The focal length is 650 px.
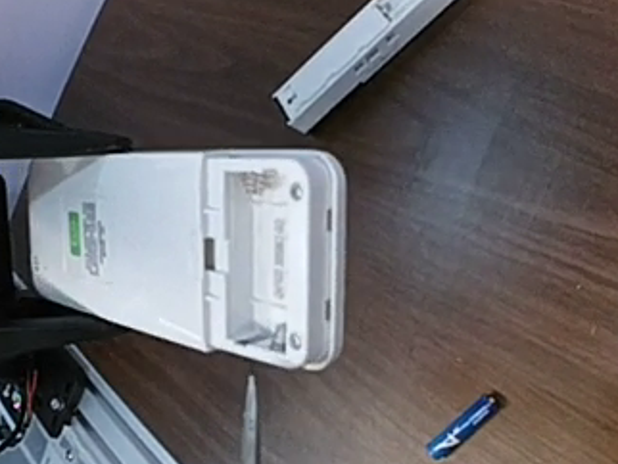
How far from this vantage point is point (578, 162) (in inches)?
12.43

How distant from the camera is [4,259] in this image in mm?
247

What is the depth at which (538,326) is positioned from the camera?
310 millimetres

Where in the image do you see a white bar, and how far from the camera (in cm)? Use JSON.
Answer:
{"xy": [375, 33], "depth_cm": 38.7}

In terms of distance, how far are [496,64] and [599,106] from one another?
0.225ft

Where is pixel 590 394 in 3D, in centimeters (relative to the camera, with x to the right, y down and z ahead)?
(13.6, 7.5, 28.6)

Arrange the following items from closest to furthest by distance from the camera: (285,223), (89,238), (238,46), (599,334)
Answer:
(285,223) → (89,238) → (599,334) → (238,46)

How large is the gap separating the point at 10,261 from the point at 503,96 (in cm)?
26.8

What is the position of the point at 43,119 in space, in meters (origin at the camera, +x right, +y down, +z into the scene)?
(-0.094, -0.041, 0.218)

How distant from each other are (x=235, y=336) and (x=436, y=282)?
0.663 ft

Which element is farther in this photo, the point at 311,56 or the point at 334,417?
the point at 311,56

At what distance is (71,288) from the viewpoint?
0.21m

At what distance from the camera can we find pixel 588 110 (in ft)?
1.04

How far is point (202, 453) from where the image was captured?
1.385 feet

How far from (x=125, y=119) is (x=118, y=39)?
0.342 ft

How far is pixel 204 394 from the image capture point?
434mm

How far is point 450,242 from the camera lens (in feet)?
1.15

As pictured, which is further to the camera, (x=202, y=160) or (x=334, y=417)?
(x=334, y=417)
